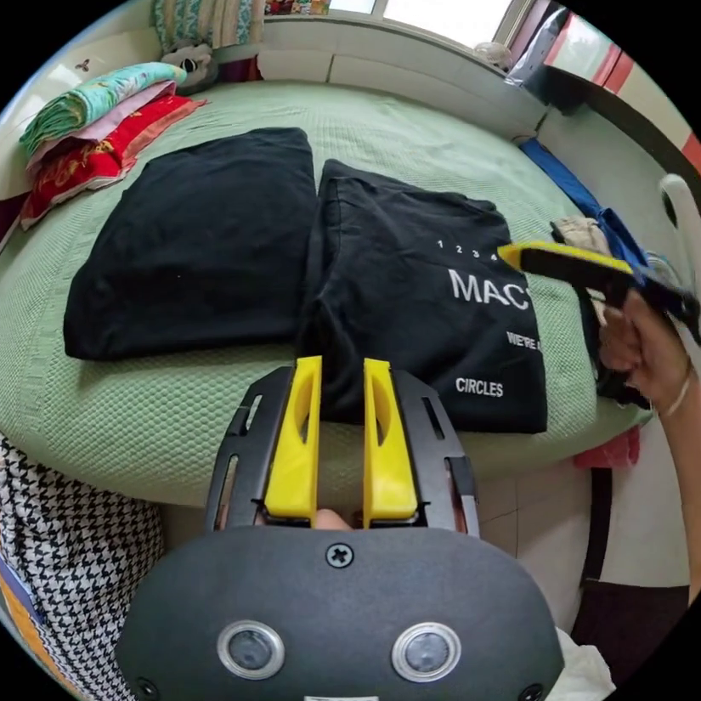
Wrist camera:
### Can you see whether the point at <517, 220> or the point at <181, 363> is farther from the camera?
A) the point at <517, 220> B) the point at <181, 363>
A)

### Can you see whether the point at <325, 296> or the point at <495, 269> is farther from the camera?
A) the point at <495, 269> B) the point at <325, 296>
A)

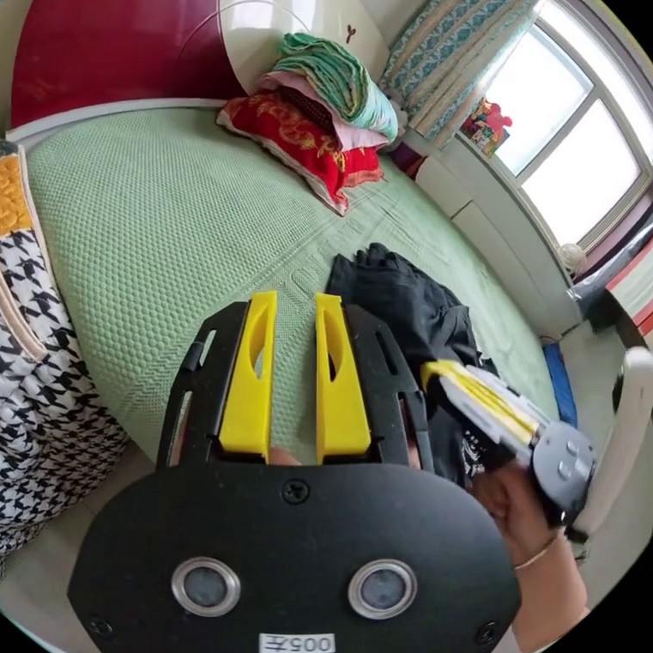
### Can you see whether the point at <401, 202> or the point at <278, 375> is farther from the camera?
A) the point at <401, 202> B) the point at <278, 375>
A)

### Can you see whether the point at <500, 231> or the point at <290, 435> is farther from the camera?
A) the point at <290, 435> B) the point at <500, 231>
B)

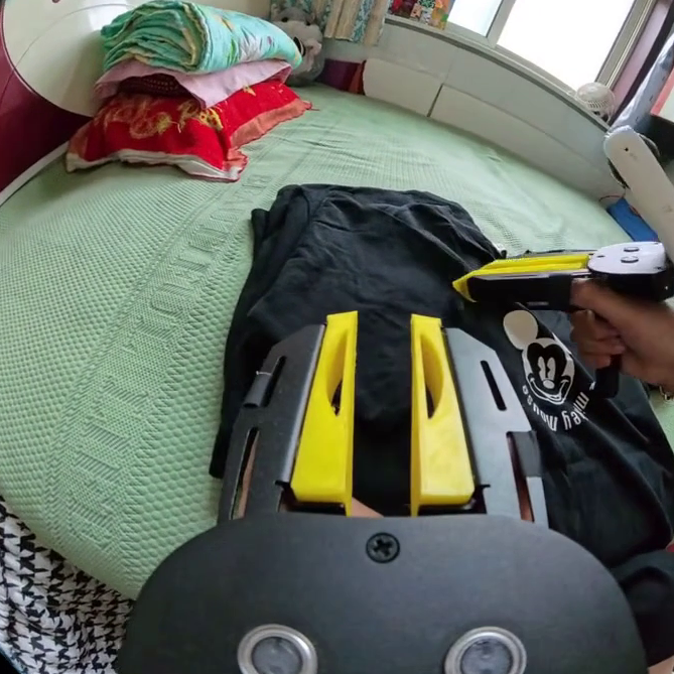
### Can you see whether the point at <262, 148> or the point at <403, 203> is farther from the camera?
A) the point at <403, 203> B) the point at <262, 148>
B)

### Can you see whether the point at <505, 325> or the point at <291, 113> is farther from the camera?
A) the point at <291, 113> B) the point at <505, 325>
A)

